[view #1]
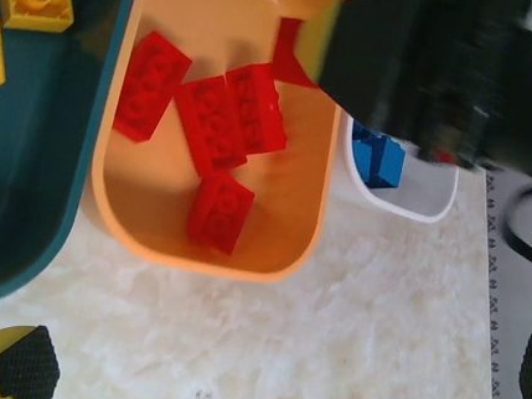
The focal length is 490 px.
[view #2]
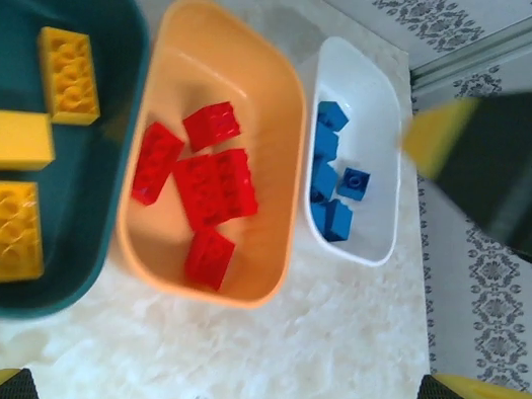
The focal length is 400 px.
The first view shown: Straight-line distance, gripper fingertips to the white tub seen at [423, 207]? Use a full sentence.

Distance from the claw tips to the white tub seen at [423, 207] is estimated at 0.380 m.

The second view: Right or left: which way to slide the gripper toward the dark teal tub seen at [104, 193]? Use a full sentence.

Relative to the gripper, the dark teal tub seen at [104, 193] is on the left.

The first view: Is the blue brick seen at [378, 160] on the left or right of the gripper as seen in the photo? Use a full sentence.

To reach the blue brick seen at [378, 160], the hand has to go right.

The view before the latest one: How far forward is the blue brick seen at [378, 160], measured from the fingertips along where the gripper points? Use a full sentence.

Measured along the approach axis, the fingertips are short of the blue brick seen at [378, 160] by 0.335 m.

